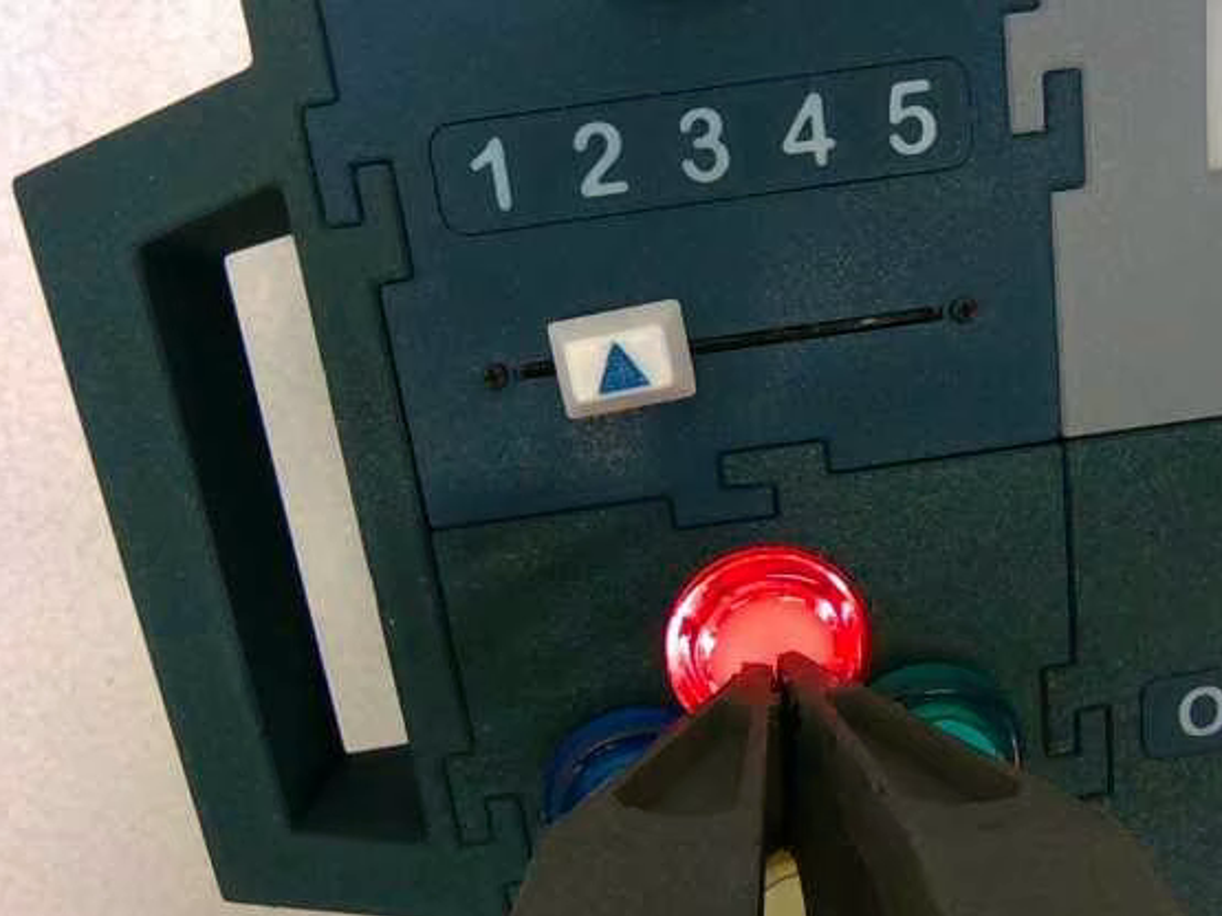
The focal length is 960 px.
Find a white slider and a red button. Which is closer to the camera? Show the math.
White slider: at (622, 360), depth ≈ 12.8 cm
Red button: at (769, 617), depth ≈ 14.9 cm
Comparison: 12.8 < 14.9
Closer to the camera: white slider
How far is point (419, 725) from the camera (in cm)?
15.6
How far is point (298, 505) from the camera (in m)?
0.233
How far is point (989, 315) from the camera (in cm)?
14.5
